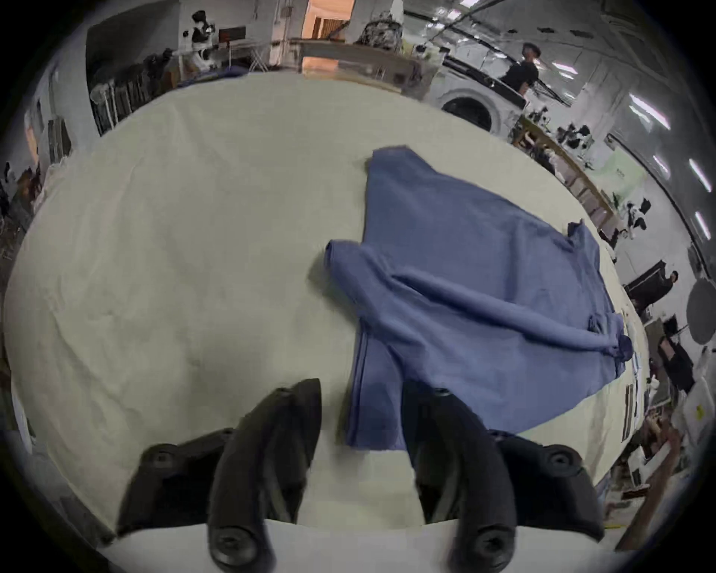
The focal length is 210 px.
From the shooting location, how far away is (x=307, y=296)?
5.81 inches

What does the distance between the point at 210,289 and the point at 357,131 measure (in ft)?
1.00

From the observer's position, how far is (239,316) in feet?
0.42

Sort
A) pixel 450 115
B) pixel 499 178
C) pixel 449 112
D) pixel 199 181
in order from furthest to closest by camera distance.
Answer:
1. pixel 449 112
2. pixel 450 115
3. pixel 499 178
4. pixel 199 181

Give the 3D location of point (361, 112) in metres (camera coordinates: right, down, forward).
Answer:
(0.006, -0.350, 0.334)

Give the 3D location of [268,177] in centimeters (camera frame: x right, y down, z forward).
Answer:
(-9.2, -11.3, 18.8)

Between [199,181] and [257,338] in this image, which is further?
[199,181]

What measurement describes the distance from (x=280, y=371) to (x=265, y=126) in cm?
32.6

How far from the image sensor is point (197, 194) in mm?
159

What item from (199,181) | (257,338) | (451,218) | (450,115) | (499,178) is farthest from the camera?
(450,115)

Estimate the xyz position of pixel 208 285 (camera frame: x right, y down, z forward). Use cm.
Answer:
(-10.9, -0.1, 13.0)

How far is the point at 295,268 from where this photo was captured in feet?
0.51

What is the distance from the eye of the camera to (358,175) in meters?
0.22

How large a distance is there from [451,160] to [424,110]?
368 mm

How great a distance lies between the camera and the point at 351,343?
0.14 metres

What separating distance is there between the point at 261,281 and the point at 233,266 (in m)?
0.03

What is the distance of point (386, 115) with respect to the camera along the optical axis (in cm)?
35.7

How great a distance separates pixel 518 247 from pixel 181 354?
0.38 m

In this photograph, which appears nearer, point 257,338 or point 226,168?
point 257,338

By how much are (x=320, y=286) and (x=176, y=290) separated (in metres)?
0.11

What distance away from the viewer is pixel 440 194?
237 mm

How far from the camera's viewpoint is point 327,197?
0.633 feet

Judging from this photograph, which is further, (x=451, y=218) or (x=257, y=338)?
(x=451, y=218)
